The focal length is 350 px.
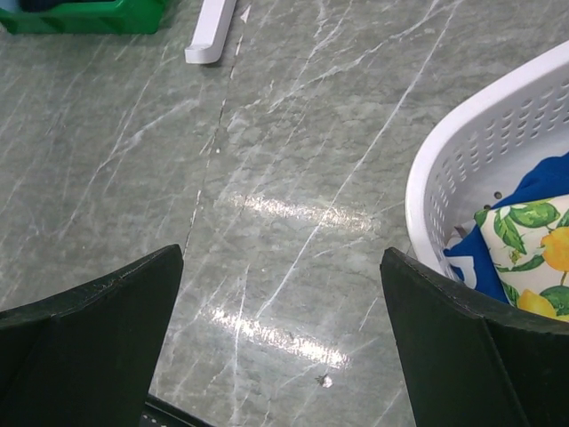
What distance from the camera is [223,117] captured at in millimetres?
376

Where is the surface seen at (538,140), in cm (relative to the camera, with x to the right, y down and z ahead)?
(17.6, -5.1, 24.6)

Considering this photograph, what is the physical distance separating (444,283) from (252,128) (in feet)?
0.957

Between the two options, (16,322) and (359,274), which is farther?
(359,274)

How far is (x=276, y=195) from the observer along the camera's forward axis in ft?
1.094

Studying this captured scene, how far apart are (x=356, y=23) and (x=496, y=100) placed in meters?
0.195

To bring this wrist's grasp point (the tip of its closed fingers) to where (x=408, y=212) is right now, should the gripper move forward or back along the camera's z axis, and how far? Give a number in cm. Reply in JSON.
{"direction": "forward", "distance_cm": 5.1}

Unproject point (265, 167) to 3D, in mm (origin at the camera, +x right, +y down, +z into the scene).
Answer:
(-25, -43, 344)

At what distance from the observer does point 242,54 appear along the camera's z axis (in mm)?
383

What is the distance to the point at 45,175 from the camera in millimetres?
472

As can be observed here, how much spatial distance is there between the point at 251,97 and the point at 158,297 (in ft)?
0.937

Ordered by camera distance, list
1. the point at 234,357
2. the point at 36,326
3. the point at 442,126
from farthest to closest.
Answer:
1. the point at 234,357
2. the point at 442,126
3. the point at 36,326

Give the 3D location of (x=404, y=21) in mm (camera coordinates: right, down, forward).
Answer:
(105, -175, 319)

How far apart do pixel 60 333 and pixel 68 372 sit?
10 mm

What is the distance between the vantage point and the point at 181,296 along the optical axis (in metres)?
0.352

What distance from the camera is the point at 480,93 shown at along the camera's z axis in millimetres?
198

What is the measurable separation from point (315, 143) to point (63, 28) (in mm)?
435

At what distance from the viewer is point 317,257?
1.005 ft

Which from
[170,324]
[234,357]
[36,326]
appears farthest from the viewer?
[170,324]

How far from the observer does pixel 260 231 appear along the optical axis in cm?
33.2

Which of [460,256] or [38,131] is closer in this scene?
[460,256]

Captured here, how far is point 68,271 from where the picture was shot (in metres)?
0.421

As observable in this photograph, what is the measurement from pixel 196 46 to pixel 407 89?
9.08 inches

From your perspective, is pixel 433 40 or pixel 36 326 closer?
pixel 36 326

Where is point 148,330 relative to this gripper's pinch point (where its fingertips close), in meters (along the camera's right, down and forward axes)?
(-0.043, 0.021, -0.033)

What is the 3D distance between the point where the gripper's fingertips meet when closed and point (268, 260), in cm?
17.7

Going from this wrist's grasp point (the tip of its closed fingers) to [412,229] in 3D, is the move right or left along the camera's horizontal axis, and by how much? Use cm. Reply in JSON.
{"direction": "right", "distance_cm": 7.4}
